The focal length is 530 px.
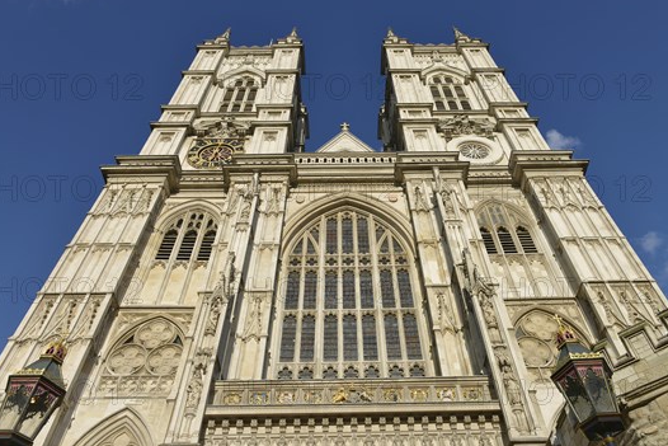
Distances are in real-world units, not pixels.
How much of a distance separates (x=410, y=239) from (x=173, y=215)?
927 cm

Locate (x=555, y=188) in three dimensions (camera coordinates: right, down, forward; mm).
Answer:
(8657, -1342, 20576)

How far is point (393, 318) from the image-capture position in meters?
16.8

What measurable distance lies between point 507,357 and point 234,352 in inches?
282

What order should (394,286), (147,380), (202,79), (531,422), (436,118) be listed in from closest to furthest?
(531,422), (147,380), (394,286), (436,118), (202,79)

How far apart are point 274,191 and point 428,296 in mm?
7852

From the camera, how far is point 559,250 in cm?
1831

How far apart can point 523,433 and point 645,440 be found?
3672mm

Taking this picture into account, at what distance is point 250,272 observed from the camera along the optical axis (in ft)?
56.1

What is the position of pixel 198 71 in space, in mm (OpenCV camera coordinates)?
(-7799, -8730, 30977)

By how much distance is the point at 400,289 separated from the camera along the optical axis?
58.6ft

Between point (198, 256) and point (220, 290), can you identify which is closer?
point (220, 290)

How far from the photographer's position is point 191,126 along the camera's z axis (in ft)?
84.4

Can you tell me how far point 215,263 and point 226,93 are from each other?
1604 centimetres

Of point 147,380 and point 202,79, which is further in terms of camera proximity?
point 202,79

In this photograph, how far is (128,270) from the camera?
17.8 meters

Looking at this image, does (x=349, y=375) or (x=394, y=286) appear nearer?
(x=349, y=375)

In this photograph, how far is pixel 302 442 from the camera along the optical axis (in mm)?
11657

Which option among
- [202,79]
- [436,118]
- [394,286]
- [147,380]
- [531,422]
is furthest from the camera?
[202,79]

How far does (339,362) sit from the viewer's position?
15.4 metres

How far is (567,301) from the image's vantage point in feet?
55.2

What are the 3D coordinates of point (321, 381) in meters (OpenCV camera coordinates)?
(-0.29, 3.87, 12.98)

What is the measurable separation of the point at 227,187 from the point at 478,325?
11.9m
